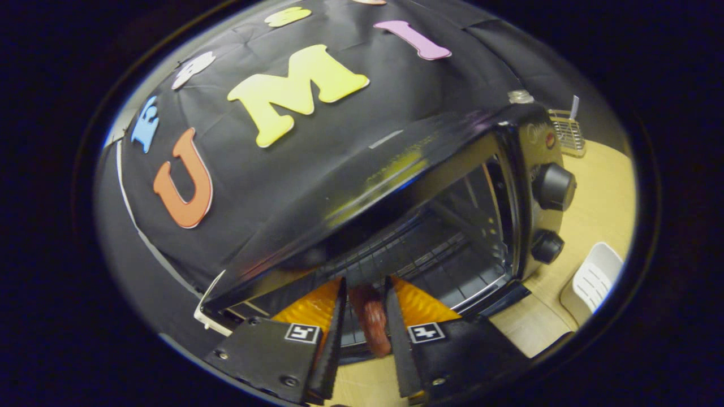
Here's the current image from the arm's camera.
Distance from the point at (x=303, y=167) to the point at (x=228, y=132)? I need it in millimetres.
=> 253
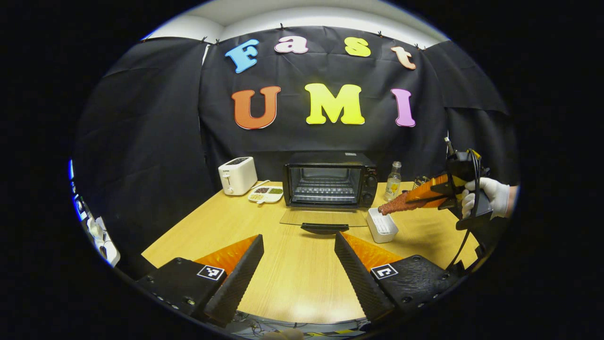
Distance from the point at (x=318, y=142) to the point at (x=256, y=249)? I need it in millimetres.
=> 761
